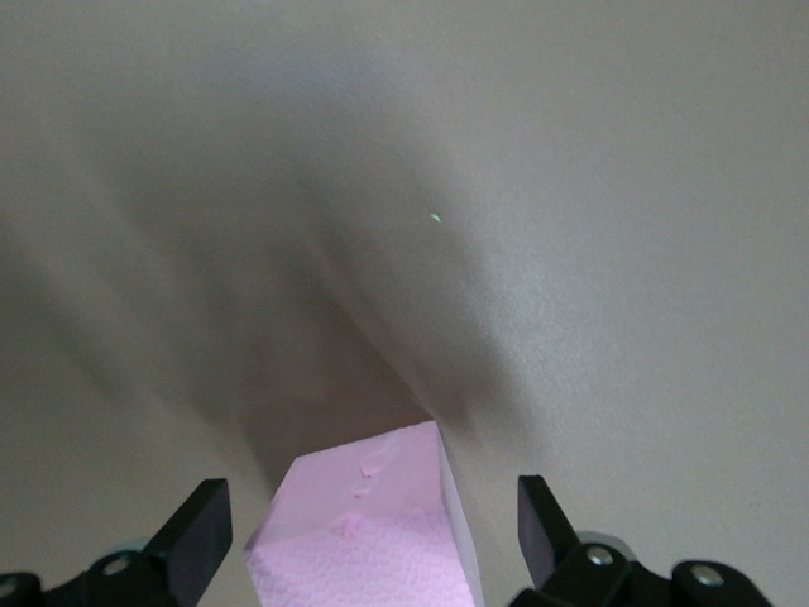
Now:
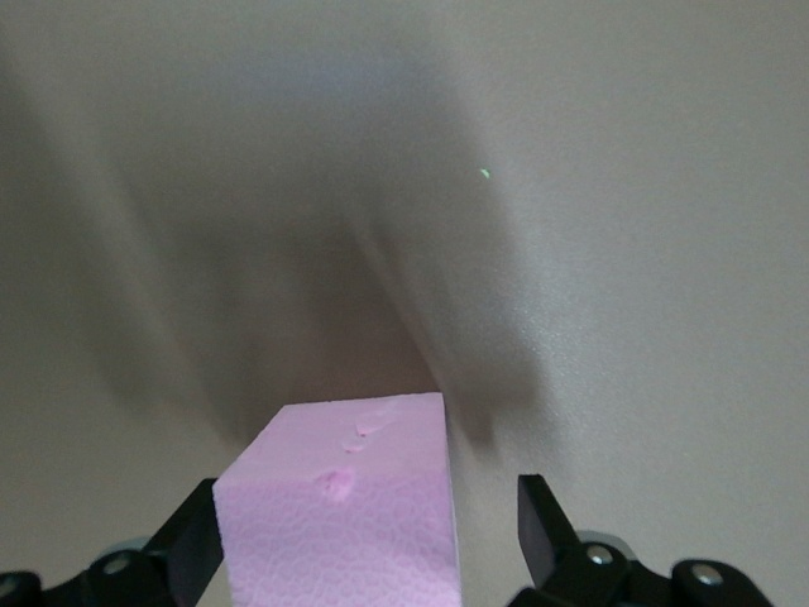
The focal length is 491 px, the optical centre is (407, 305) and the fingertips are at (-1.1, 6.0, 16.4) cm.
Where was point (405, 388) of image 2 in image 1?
[400, 420]
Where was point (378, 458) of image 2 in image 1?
[384, 498]
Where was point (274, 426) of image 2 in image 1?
[289, 481]
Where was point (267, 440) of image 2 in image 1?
[285, 497]
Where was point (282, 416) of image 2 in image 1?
[295, 470]
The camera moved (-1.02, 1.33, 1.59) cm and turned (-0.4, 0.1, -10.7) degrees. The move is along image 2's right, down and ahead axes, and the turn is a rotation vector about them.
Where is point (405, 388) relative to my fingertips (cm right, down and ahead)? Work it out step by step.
In image 1: (400, 420)
Lens distortion: small
Corrected for the turn = (400, 420) rotated by (0.4, -0.1, 10.7) degrees = (378, 413)
Parallax in x = 378 - 405 = -27 px
Pixels from centre = 378 - 407 = -29 px
Depth = (focal length * move right - pixels from centre * move ahead) / parallax = (491 * (-1.02) - (-29) * 1.59) / (-27) = (-500.82 - (-46.11)) / (-27) = -454.71 / (-27) = 16.8 cm
Right of the camera = (x - centre x) * depth / focal length = (405 - 407) * 16.8 / 491 = -0.1 cm
Down from the camera = (y - centre y) * depth / focal length = (388 - 305) * 16.8 / 491 = 2.8 cm
From the fingertips = (right, down, depth) - fingertips = (-0.1, 2.8, 16.8) - (-1.1, 6.0, 16.4) = (1.0, -3.2, 0.4) cm
Would closing now pinch that exact spot? no
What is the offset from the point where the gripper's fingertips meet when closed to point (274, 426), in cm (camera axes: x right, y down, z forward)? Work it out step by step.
In image 1: (289, 481)
Lens distortion: small
Corrected for the turn = (289, 481) rotated by (0.4, -0.1, 10.7) degrees = (258, 452)
Parallax in y = 452 - 426 = 26 px
Pixels from centre = 452 - 305 = 147 px
Depth = (focal length * move down - pixels from centre * move ahead) / parallax = (491 * 1.33 - 147 * 1.59) / 26 = (653.03 - 233.73) / 26 = 419.3 / 26 = 16.1 cm
Right of the camera = (x - centre x) * depth / focal length = (274 - 407) * 16.1 / 491 = -4.4 cm
Down from the camera = (y - centre y) * depth / focal length = (426 - 305) * 16.1 / 491 = 4.0 cm
From the fingertips = (right, down, depth) - fingertips = (-4.4, 4.0, 16.1) - (-1.1, 6.0, 16.4) = (-3.3, -2.0, -0.3) cm
Would closing now pinch that exact spot? no
